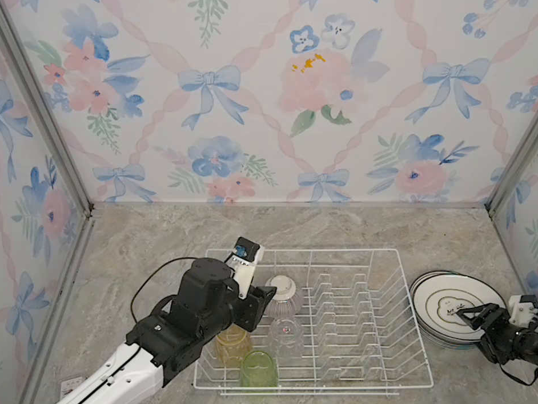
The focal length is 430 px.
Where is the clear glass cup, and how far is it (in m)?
(285, 334), 0.854 m
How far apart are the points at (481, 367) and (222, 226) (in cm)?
71.8
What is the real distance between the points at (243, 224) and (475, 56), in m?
0.681
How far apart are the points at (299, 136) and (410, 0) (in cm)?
37.9
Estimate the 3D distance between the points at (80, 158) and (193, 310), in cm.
76.3
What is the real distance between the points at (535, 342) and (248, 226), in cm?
72.6
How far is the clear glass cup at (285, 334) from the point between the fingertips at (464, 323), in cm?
39.8
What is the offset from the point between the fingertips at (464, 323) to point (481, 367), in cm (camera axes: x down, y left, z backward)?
9.7, -3.8, -0.1
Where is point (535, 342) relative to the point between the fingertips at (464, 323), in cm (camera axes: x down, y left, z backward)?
-1.0, -0.4, 23.6
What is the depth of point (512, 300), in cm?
88.3
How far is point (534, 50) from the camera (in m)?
0.920
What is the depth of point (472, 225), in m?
1.187
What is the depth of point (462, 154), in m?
1.139
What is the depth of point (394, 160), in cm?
115.4
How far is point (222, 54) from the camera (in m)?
0.934
